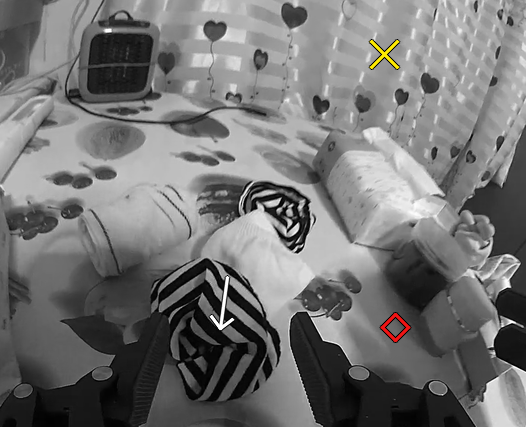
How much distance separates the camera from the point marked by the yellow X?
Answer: Roughly 59.1 cm.
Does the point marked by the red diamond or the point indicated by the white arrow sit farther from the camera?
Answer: The point marked by the red diamond.
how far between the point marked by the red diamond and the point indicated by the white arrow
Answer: Roughly 16.7 cm.
